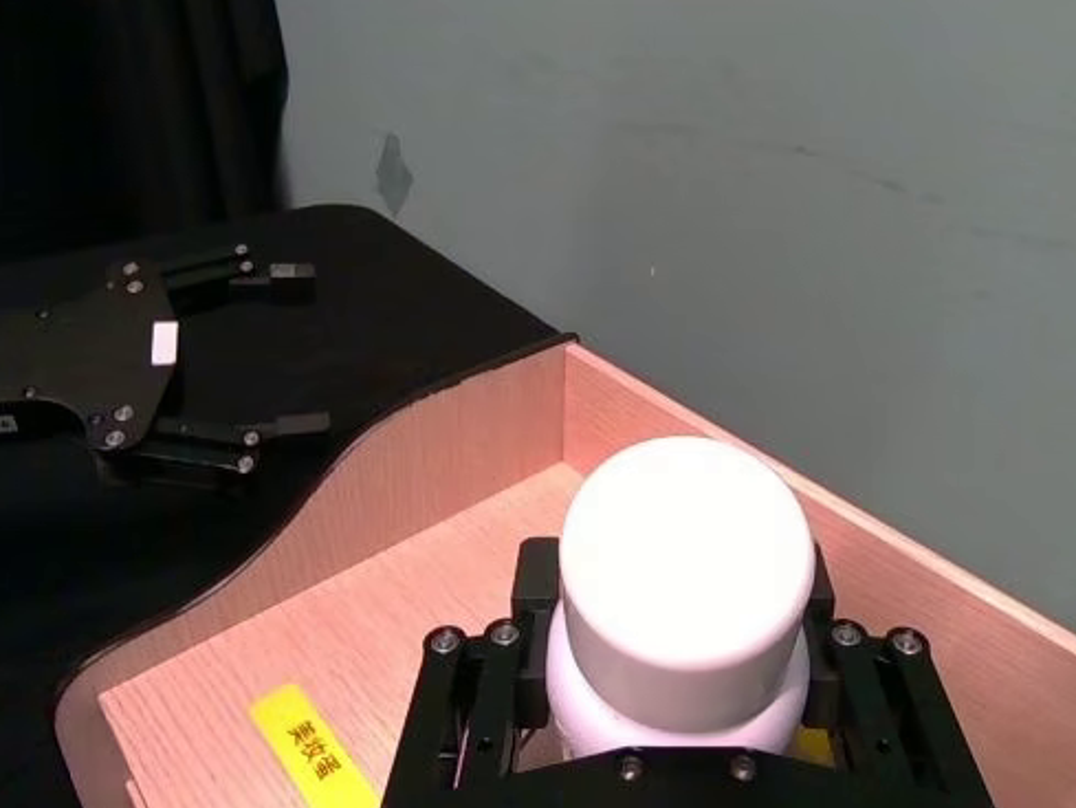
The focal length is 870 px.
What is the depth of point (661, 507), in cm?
12.4
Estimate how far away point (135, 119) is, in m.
0.888
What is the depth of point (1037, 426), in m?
0.375
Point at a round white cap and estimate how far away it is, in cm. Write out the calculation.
Pixel: (685, 540)
Edges: (687, 439), (687, 732)
Size in pixels = 732 - 439 = 293 px
Real size ≈ 4.0 cm
Distance = focal length × real size / size in pixels = 870 × 4.0 / 293 = 11.9 cm
